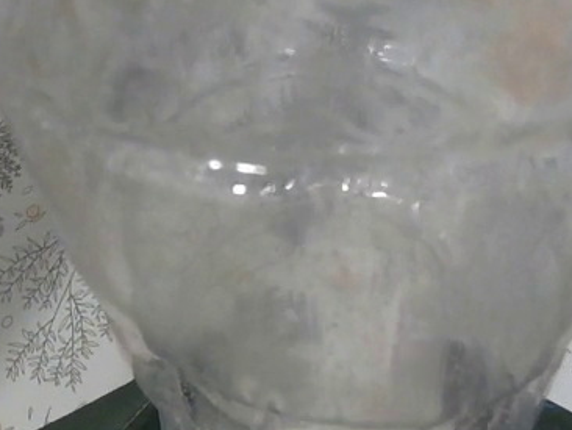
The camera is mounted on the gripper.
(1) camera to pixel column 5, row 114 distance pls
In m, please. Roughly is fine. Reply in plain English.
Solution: It's about 0.38 m away.
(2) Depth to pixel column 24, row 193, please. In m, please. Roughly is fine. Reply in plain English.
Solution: Its depth is about 0.36 m.
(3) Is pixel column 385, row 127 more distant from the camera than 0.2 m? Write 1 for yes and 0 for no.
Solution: 1
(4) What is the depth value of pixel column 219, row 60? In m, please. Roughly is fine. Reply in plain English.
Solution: Looks like 0.30 m.
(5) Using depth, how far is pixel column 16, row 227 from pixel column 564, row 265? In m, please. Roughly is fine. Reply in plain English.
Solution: About 0.29 m.
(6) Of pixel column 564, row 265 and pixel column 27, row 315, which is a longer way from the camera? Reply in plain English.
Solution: Pixel column 27, row 315.
